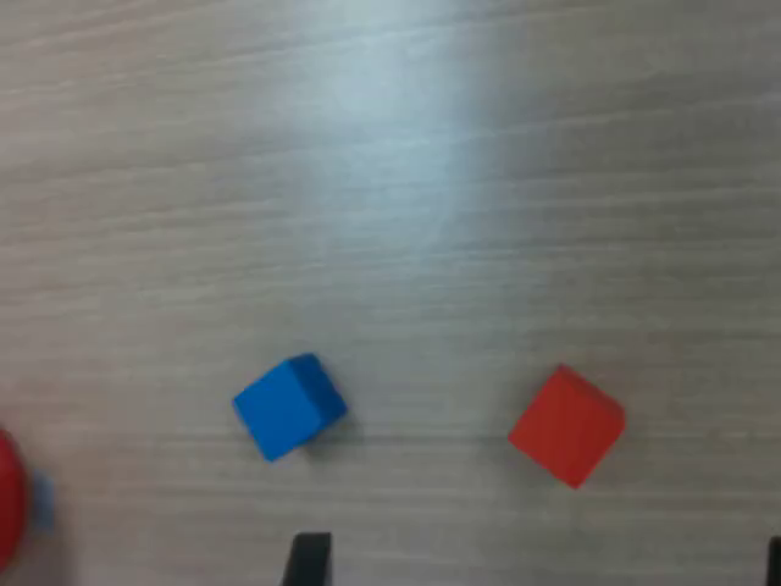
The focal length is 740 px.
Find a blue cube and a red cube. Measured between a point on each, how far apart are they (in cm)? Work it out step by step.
Blue cube: at (286, 408), depth: about 25.1 cm
Red cube: at (570, 424), depth: about 22.3 cm
Offset in the image plane: about 8.9 cm
Depth offset = 25.1 - 22.3 = 2.8 cm
Total distance = sqrt(offset in the image plane^2 + depth offset^2) = sqrt(8.9^2 + 2.8^2) = 9.3 cm
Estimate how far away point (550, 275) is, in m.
0.249
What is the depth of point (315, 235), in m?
0.273
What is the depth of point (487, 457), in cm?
25.7
